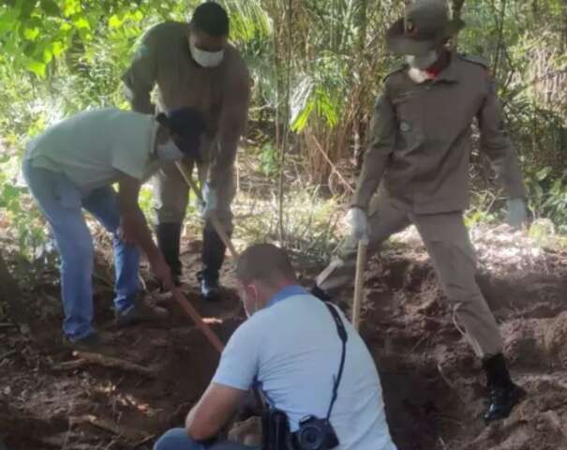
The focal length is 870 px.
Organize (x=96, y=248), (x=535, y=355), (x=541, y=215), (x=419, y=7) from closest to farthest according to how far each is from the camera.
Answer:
1. (x=419, y=7)
2. (x=535, y=355)
3. (x=96, y=248)
4. (x=541, y=215)

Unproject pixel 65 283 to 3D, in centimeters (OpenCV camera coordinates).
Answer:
(-118, 32, 468)

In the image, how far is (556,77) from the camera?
30.2 feet

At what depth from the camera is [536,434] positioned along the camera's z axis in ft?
13.6

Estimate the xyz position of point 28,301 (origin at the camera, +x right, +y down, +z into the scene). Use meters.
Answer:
(-1.55, 0.47, 5.30)

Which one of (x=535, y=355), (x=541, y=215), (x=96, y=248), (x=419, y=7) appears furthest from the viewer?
(x=541, y=215)

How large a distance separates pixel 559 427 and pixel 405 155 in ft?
5.18

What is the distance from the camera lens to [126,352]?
500 centimetres

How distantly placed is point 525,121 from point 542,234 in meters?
2.20

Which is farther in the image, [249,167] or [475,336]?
[249,167]

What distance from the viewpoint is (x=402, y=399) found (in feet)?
17.1

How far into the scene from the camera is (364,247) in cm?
469

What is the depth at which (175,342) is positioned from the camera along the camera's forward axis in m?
5.16

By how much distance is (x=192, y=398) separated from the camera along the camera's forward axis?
4.95 meters

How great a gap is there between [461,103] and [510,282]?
6.65ft

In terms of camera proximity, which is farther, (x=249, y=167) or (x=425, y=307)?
(x=249, y=167)

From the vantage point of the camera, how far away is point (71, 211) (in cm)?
460

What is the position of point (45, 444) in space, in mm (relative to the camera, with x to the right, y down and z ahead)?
(-1154, 1065, 4211)

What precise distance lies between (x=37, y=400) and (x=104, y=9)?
2.16 meters

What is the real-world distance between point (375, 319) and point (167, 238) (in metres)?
1.48

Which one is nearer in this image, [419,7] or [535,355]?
[419,7]

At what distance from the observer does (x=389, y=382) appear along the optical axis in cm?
534

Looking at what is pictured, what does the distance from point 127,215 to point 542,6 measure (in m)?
6.28
